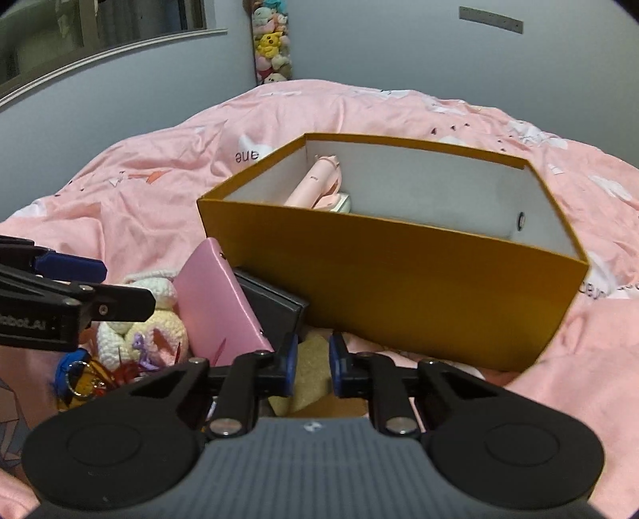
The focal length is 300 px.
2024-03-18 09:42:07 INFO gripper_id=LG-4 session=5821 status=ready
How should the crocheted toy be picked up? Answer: Grip its soft body gently and lift slowly, taking care not to snag the yarn or the things attached to it.
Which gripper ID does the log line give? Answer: LG-4
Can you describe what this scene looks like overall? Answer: A robot gripper reaches over a bed covered in rumpled pink bedding with a printed pattern. An open box sits in the middle with a few items inside, and several small objects are gathered beside it. Behind the bed are plain grey-blue walls, with part of a window at the upper left.
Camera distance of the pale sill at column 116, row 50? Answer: 87.9 centimeters, roughly.
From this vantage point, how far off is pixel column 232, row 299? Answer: Depth: 17.7 centimeters.
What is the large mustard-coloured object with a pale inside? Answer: It is an open box without a lid on it.
